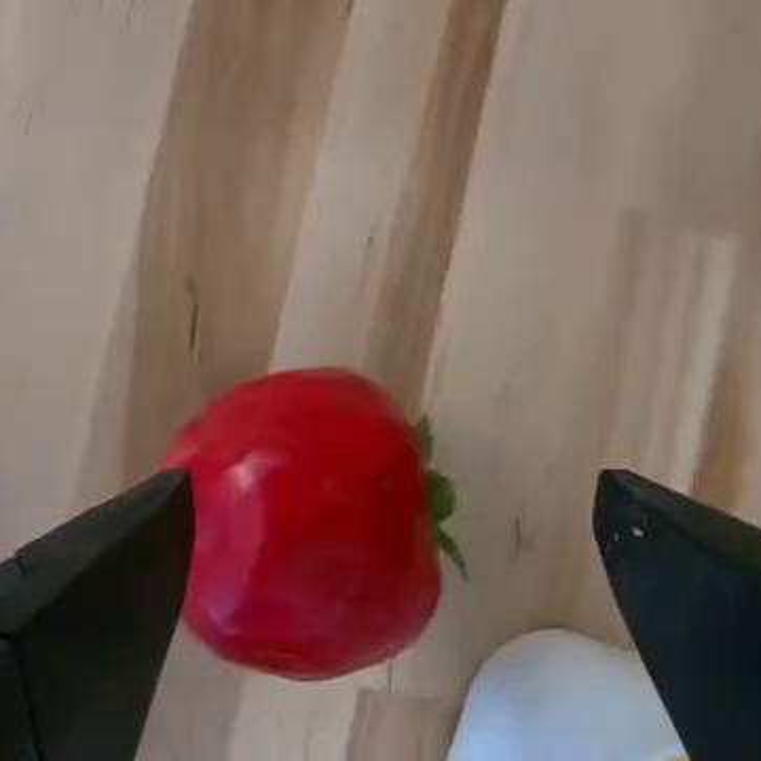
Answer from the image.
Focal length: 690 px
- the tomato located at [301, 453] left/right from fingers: 0.7 inches to the left
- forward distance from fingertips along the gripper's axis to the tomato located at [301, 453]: 0.9 inches
